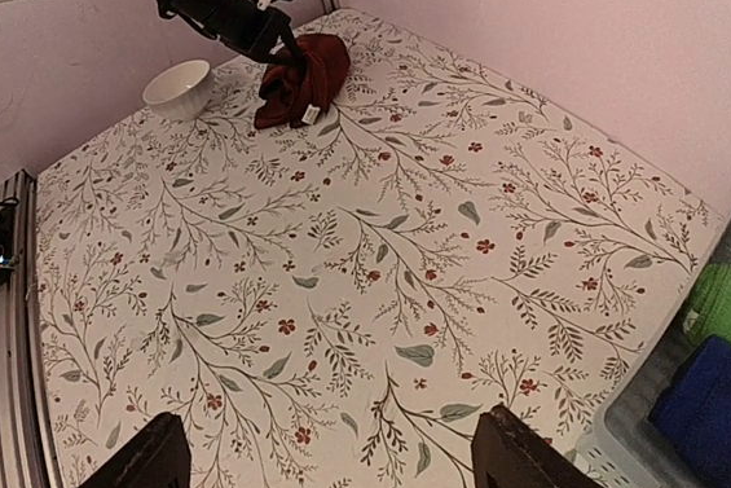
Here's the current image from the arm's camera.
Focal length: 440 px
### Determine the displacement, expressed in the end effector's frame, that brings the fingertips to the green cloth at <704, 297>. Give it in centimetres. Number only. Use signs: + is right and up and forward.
+29.2, -8.0, +13.3

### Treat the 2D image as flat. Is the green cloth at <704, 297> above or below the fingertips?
above

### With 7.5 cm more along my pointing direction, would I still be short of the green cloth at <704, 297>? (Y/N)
Y

